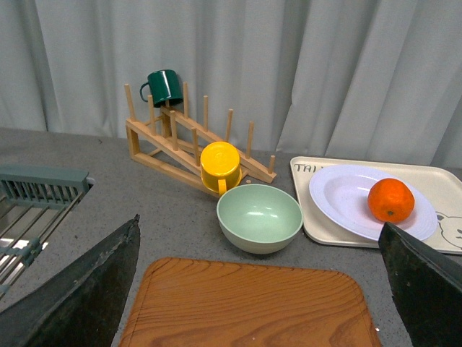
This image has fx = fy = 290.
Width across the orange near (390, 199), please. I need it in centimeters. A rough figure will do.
8
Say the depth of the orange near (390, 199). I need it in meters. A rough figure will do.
0.50
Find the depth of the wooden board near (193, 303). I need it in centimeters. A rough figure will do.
37
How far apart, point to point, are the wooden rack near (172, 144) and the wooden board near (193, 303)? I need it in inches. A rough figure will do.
13
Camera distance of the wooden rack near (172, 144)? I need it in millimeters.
588
